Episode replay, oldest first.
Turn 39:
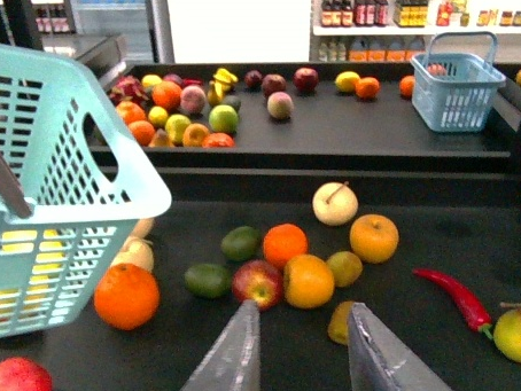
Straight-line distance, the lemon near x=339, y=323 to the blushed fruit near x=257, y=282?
The distance separating the lemon near x=339, y=323 and the blushed fruit near x=257, y=282 is roughly 5.4 inches.
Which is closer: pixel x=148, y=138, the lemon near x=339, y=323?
Between pixel x=148, y=138 and the lemon near x=339, y=323, the one more in the foreground is the lemon near x=339, y=323.
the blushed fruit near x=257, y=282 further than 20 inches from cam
yes
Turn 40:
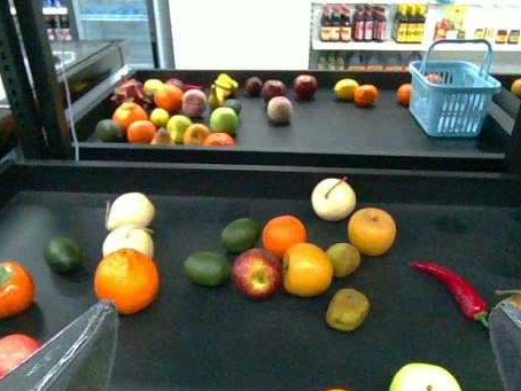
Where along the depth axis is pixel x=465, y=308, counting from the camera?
The camera sees pixel x=465, y=308 at a depth of 28.0 inches.
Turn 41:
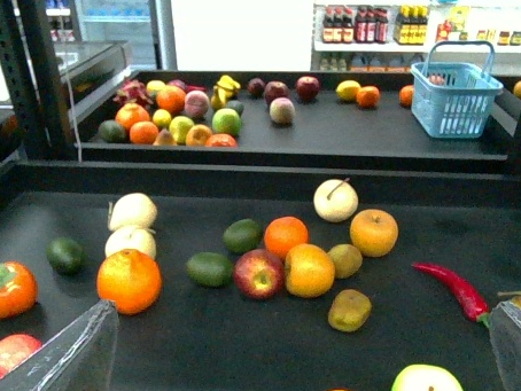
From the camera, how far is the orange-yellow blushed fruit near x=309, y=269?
Along the camera's viewing axis, the orange-yellow blushed fruit near x=309, y=269 is 28.3 inches out.
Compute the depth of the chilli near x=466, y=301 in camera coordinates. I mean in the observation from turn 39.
The depth at the chilli near x=466, y=301 is 28.3 inches.
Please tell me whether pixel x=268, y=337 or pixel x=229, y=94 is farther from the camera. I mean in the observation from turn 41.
Looking at pixel x=268, y=337 and pixel x=229, y=94, the one further back is pixel x=229, y=94.
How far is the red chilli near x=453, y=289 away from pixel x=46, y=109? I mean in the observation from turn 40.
The red chilli near x=453, y=289 and pixel x=46, y=109 are 35.9 inches apart.
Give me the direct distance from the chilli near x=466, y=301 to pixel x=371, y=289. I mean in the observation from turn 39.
In the real scene, the chilli near x=466, y=301 and pixel x=371, y=289 are separated by 6.0 inches, point to point.
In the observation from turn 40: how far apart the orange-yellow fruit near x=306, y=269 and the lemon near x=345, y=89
The direct distance between the orange-yellow fruit near x=306, y=269 and the lemon near x=345, y=89 works out to 57.8 inches.
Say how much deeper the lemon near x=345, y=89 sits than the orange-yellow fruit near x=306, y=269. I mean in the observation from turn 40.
The depth offset of the lemon near x=345, y=89 relative to the orange-yellow fruit near x=306, y=269 is 51.7 inches.
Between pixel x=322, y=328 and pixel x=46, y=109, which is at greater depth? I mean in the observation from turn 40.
Out of pixel x=322, y=328 and pixel x=46, y=109, the one further from the camera is pixel x=46, y=109.
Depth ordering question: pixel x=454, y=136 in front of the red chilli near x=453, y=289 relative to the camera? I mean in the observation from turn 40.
no
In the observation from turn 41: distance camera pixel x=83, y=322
The range from the camera to pixel x=83, y=322 is 3.4 inches.
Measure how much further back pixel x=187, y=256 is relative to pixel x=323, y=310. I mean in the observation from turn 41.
With pixel x=323, y=310 set to zero depth, pixel x=187, y=256 sits at 5.4 inches.
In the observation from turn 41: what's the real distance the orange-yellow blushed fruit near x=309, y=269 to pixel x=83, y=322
The real-world distance between the orange-yellow blushed fruit near x=309, y=269 and pixel x=83, y=322 is approximately 25.6 inches.
